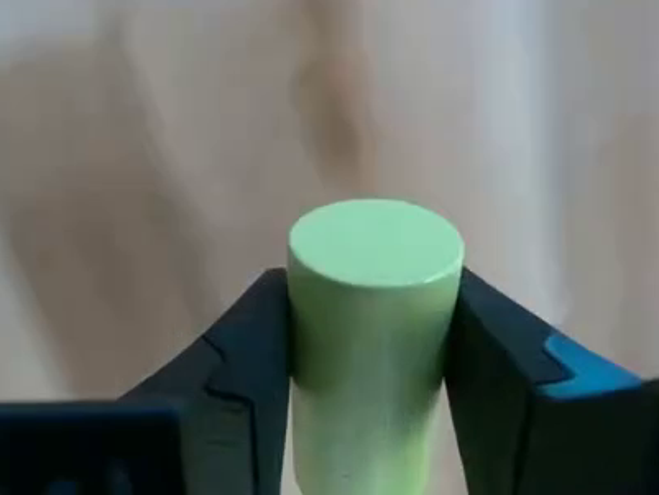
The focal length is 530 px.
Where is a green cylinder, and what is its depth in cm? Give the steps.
Pixel: (373, 247)
Edges: (294, 346), (442, 346)
Apparent size = 442 − 294 = 148 px
Real size ≈ 2.4 cm
Depth = focal length × real size / apparent size = 530 × 2.4 / 148 = 8.6 cm
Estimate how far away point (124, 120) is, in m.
0.117
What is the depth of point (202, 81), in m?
0.117
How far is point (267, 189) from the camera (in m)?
0.126
